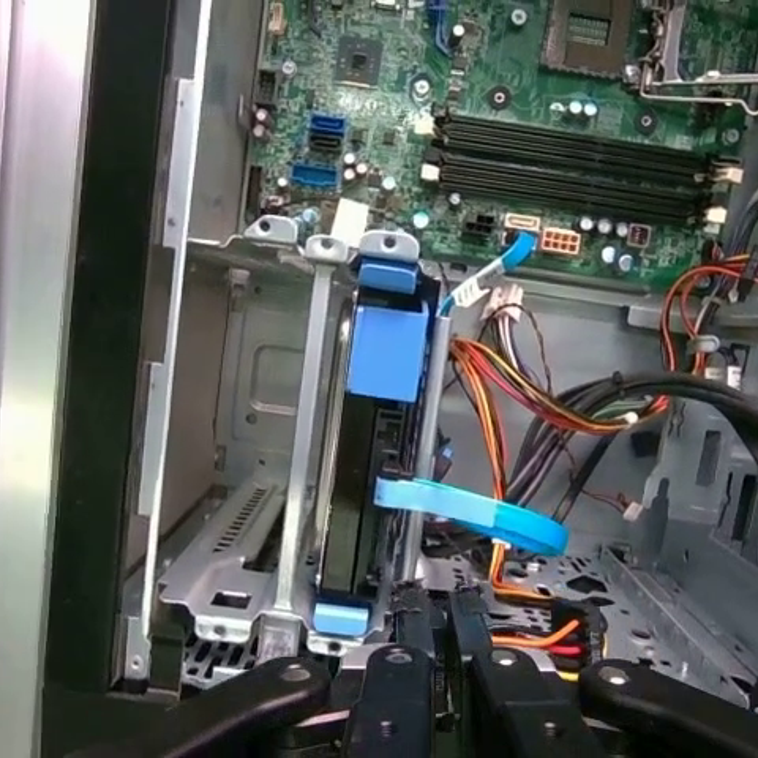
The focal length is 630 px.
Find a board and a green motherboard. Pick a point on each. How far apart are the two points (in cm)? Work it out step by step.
Board: at (348, 59), depth: about 31.6 cm
Green motherboard: at (480, 119), depth: about 31.4 cm
Gap in the image plane: about 7.4 cm
Depth gap = 31.6 - 31.4 = 0.2 cm
Distance = sqrt(gap in the image plane^2 + depth gap^2) = sqrt(7.4^2 + 0.2^2) = 7.4 cm
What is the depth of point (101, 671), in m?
0.18
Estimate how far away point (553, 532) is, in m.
0.19
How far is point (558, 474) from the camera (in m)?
0.35
